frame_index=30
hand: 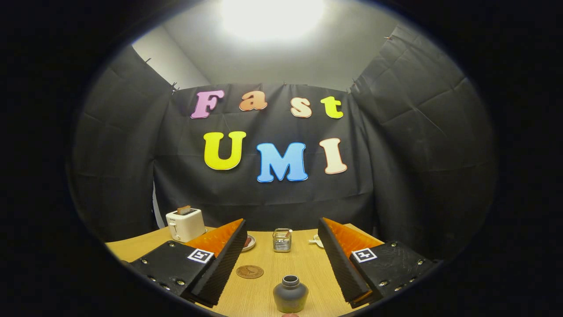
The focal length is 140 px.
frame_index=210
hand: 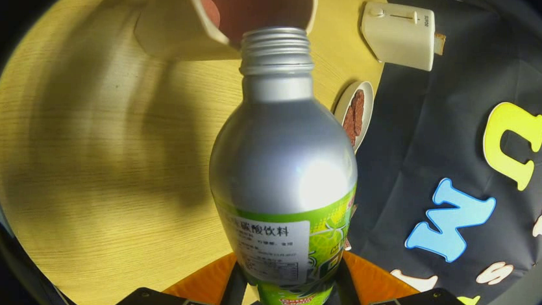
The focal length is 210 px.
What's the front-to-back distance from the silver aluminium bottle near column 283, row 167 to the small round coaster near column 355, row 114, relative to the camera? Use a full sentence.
The distance from the camera to the small round coaster near column 355, row 114 minus the distance to the silver aluminium bottle near column 283, row 167 comes out to 395 mm.

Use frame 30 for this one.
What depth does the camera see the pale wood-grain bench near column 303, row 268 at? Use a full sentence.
The pale wood-grain bench near column 303, row 268 appears at a camera distance of 351 mm.

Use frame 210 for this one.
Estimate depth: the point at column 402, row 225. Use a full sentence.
From the lens, the point at column 402, row 225 is about 601 mm away.

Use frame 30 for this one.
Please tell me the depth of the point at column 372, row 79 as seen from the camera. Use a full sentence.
The estimated depth of the point at column 372, row 79 from the camera is 725 mm.

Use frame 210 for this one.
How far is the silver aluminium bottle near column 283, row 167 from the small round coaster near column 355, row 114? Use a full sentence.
Going straight from the silver aluminium bottle near column 283, row 167 to the small round coaster near column 355, row 114 covers 452 mm.

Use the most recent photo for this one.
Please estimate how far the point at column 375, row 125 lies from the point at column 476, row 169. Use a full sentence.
The Euclidean distance from the point at column 375, row 125 to the point at column 476, row 169 measures 415 mm.

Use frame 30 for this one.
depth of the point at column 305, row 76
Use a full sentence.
The range from the camera to the point at column 305, row 76 is 1706 mm.

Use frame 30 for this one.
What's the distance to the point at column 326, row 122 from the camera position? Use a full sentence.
The distance between the lens and the point at column 326, row 122 is 991 mm.

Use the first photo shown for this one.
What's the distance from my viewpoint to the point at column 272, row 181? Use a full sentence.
The point at column 272, row 181 has a depth from the camera of 874 mm.

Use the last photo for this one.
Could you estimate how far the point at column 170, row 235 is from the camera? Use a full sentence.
Relative to the camera, the point at column 170, row 235 sits at a depth of 241 mm.

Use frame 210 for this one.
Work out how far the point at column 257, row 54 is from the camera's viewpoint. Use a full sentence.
The picture puts the point at column 257, row 54 at a depth of 70 mm.

